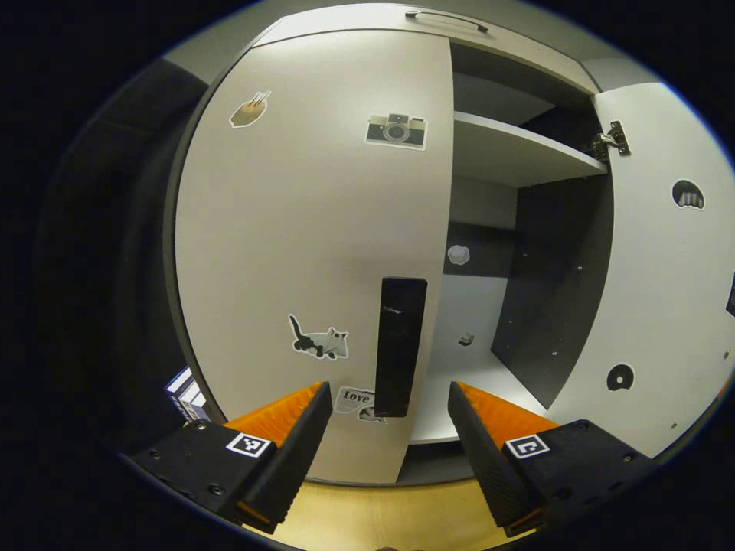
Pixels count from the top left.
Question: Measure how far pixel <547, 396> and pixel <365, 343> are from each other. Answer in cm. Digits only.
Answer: 36.3

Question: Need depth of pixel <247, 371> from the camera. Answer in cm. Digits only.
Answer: 21.3

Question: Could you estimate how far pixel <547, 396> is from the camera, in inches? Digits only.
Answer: 11.4

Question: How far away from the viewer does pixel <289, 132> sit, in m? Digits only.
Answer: 0.165

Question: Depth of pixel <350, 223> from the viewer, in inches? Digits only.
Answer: 7.1

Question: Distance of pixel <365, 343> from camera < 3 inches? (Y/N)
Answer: N.

